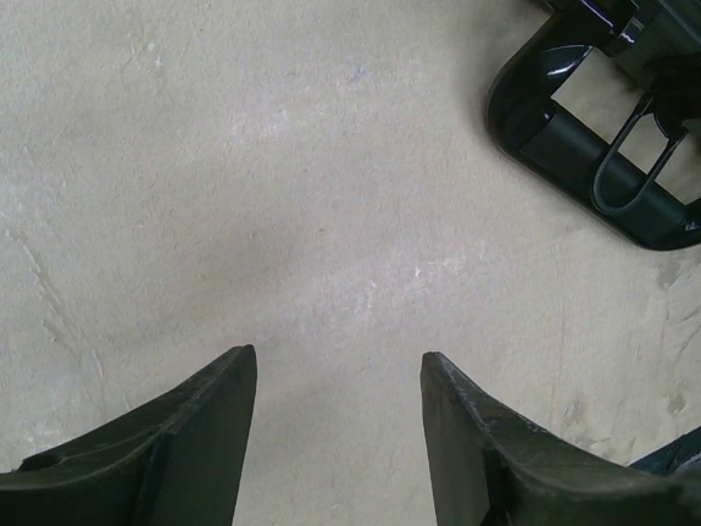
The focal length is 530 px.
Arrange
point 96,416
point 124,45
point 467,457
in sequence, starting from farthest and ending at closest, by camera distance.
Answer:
point 96,416
point 124,45
point 467,457

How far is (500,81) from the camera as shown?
0.648 feet

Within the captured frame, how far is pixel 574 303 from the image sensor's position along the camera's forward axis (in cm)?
25.5

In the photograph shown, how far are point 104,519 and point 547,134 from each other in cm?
19.9

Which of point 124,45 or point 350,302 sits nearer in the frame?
point 124,45

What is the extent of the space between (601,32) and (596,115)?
63 mm

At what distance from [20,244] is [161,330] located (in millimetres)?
54

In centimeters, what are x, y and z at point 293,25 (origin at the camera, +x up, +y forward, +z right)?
(8.5, 19.0, -2.0)

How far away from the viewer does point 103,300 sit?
0.188 metres

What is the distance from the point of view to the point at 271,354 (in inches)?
8.33

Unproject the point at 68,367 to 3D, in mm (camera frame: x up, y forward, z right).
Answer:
(-38, 189, -101)

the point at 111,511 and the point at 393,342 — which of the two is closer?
the point at 111,511

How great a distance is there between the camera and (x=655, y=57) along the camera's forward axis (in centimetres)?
20.1

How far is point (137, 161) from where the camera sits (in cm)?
18.3

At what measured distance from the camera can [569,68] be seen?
18.9 cm

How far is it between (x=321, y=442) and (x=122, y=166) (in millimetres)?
136

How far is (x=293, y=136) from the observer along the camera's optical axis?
0.647ft

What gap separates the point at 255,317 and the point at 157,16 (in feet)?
0.363

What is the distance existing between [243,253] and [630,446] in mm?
243

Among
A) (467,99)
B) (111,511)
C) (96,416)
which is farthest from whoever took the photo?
(467,99)

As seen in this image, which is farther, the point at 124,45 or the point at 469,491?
the point at 124,45

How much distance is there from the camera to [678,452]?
0.303 m

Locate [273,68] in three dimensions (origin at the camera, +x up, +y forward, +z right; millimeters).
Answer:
(69, 191, -28)
